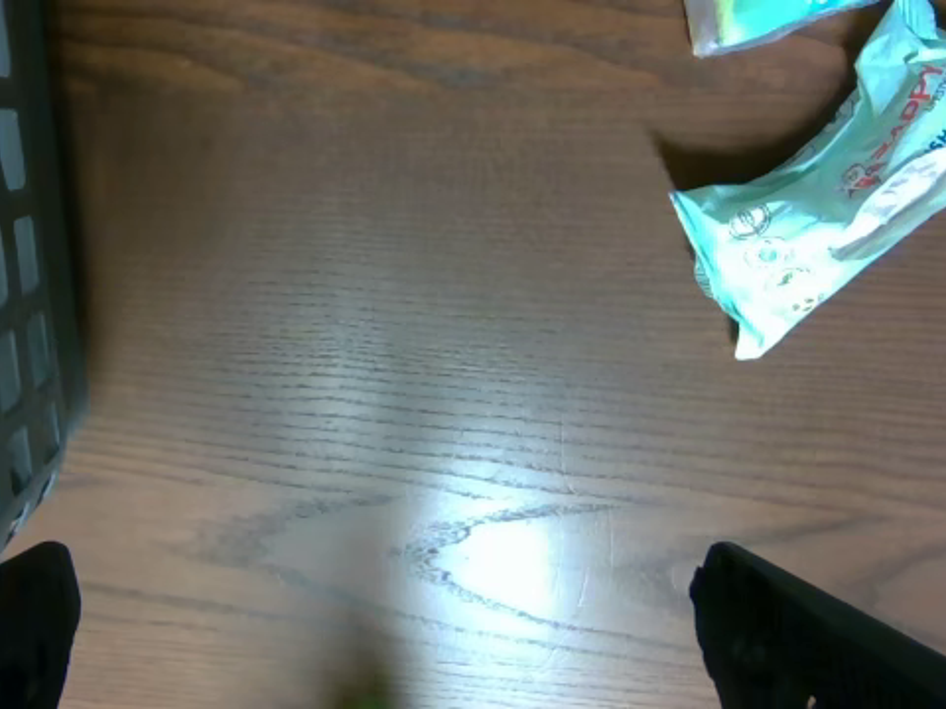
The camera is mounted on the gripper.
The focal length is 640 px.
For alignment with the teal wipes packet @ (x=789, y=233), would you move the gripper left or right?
Right, I think.
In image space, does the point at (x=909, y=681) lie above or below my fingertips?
The point at (x=909, y=681) appears below the fingertips in the picture.
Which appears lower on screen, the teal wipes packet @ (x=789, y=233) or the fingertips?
In the photo, the fingertips appear lower than the teal wipes packet @ (x=789, y=233).
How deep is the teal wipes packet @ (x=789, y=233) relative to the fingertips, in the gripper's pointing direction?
The teal wipes packet @ (x=789, y=233) is 14 centimetres ahead.
